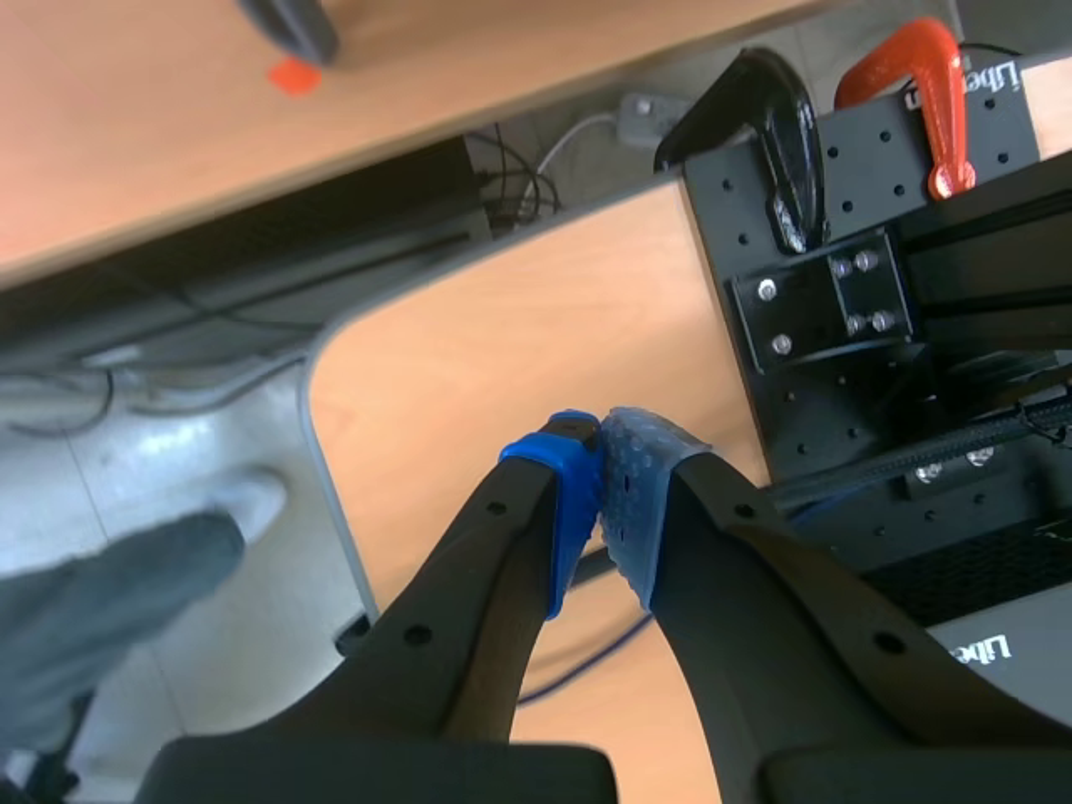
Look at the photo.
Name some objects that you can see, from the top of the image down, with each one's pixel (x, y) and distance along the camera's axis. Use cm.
red clamp: [923, 49]; 34.3 cm
orange sticker: [293, 76]; 36.2 cm
black clamp: [759, 91]; 34.5 cm
white power strip: [644, 118]; 110.0 cm
black perforated metal plate: [816, 416]; 36.8 cm

